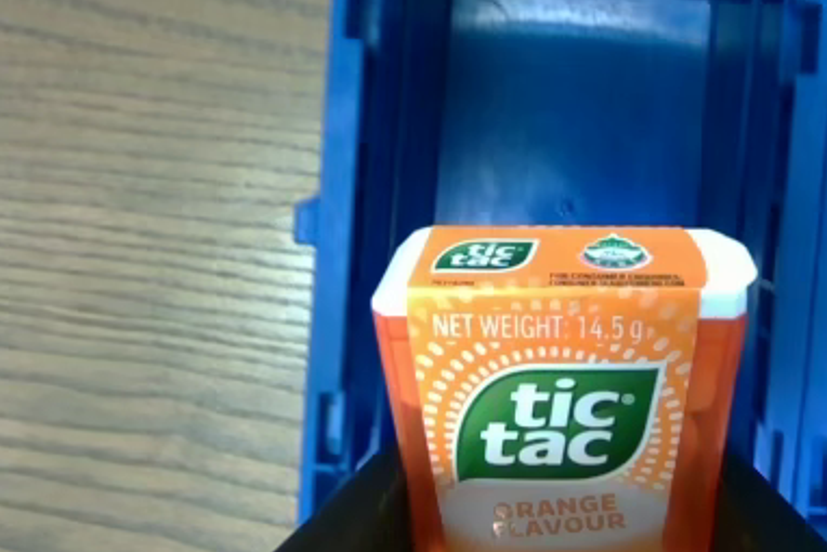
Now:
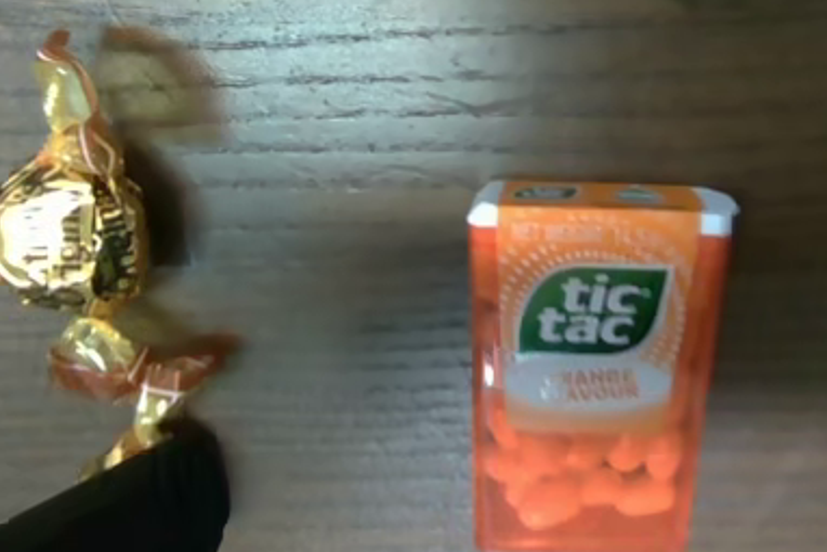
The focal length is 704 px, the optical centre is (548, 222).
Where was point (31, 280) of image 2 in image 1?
out of view
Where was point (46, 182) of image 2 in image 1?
out of view
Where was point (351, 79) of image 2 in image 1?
out of view
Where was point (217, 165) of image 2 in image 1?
out of view
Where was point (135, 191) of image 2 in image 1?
out of view
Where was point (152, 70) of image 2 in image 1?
out of view
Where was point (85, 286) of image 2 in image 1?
out of view
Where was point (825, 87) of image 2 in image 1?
out of view
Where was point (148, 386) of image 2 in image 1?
out of view
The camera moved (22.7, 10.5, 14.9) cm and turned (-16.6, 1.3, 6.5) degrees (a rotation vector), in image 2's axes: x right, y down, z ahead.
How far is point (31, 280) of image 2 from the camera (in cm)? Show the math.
Match in image 1: out of view, so can't triangulate
Estimated depth ≈ 10.4 cm
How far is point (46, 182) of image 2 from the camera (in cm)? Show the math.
Match in image 1: out of view, so can't triangulate
Estimated depth ≈ 10.2 cm
